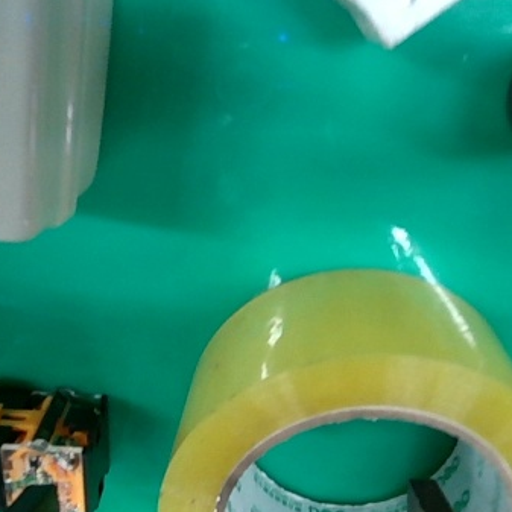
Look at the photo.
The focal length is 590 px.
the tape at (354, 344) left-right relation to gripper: right
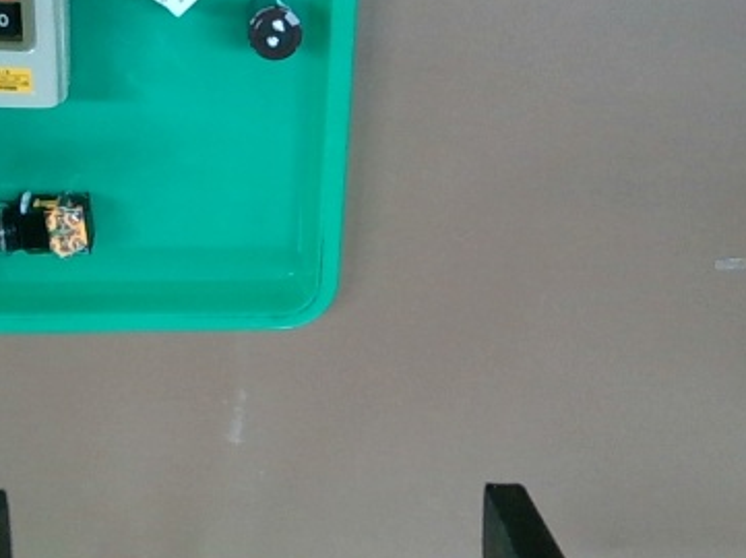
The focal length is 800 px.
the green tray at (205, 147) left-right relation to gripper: left
